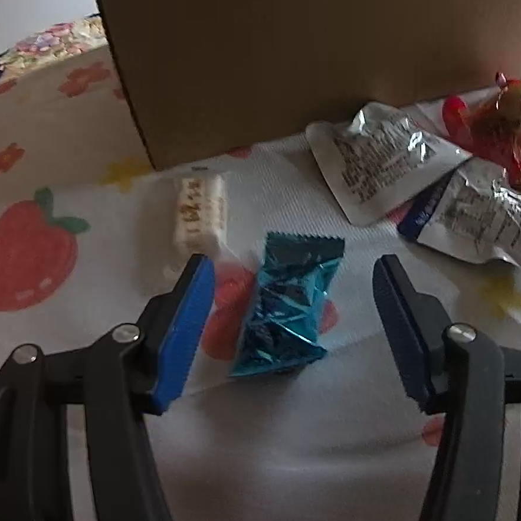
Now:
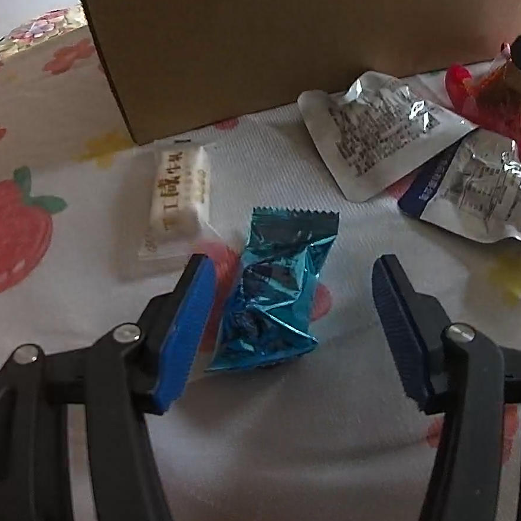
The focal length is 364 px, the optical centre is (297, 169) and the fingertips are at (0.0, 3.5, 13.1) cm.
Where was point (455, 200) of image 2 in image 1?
[449, 224]
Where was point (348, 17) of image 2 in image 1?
[352, 52]
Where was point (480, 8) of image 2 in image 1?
[476, 40]
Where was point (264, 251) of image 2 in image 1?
[277, 271]
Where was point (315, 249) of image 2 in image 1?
[323, 269]
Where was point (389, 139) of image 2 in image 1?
[389, 169]
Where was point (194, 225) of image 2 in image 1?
[214, 248]
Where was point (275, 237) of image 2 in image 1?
[288, 259]
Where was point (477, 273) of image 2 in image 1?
[467, 291]
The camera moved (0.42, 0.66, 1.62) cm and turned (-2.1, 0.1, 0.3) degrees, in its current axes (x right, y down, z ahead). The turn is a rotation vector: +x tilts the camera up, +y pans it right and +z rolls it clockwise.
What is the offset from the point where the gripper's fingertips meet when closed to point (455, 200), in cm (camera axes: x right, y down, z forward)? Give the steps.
Same point in image 1: (449, 224)
Lens distortion: too large to triangulate
Depth by eye ≈ 14.3 cm
Right of the camera ≈ 6.7 cm
Down from the camera ≈ 1.3 cm
From the fingertips = (right, down, depth) - fingertips = (6.7, 1.3, 14.3) - (0.0, 3.5, 13.1) = (6.7, -2.2, 1.2) cm
Would the fingertips close on that exact spot? no
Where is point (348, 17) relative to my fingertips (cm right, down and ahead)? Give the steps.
Same point in image 1: (352, 52)
Lens distortion: too large to triangulate
Depth by eye ≈ 16.6 cm
Right of the camera ≈ 2.5 cm
Down from the camera ≈ -7.4 cm
From the fingertips = (right, down, depth) - fingertips = (2.5, -7.4, 16.6) - (0.0, 3.5, 13.1) = (2.5, -10.9, 3.5) cm
Would the fingertips close on that exact spot? no
